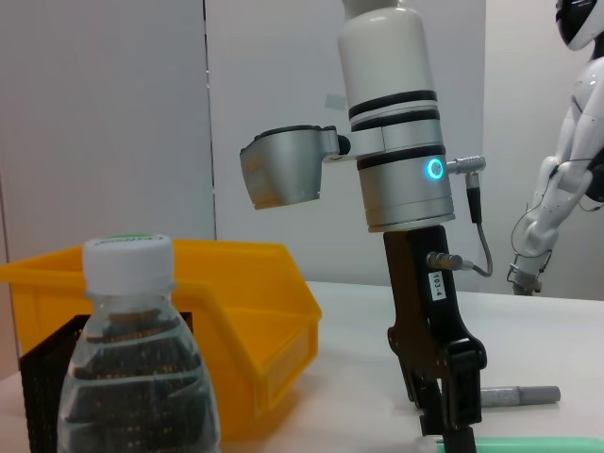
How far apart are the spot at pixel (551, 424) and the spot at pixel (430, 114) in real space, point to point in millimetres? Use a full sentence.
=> As the crow flies, the spot at pixel (551, 424) to the spot at pixel (430, 114) is 251 millimetres.
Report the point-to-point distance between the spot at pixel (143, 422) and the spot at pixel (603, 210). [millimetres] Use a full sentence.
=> The straight-line distance between the spot at pixel (143, 422) and the spot at pixel (603, 210) is 2485 millimetres.
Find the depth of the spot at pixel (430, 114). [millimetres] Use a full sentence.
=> The camera depth at the spot at pixel (430, 114) is 343 millimetres.
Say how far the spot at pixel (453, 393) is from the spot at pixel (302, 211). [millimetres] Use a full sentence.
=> The estimated distance from the spot at pixel (302, 211) to the spot at pixel (453, 393) is 566 millimetres.
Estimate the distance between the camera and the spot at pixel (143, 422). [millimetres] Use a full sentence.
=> The z-distance from the camera to the spot at pixel (143, 422) is 204 millimetres.
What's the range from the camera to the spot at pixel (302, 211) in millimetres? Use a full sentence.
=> The estimated depth of the spot at pixel (302, 211) from the camera is 879 millimetres.
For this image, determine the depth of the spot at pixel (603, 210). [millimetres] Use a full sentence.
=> The range from the camera to the spot at pixel (603, 210) is 2326 millimetres.
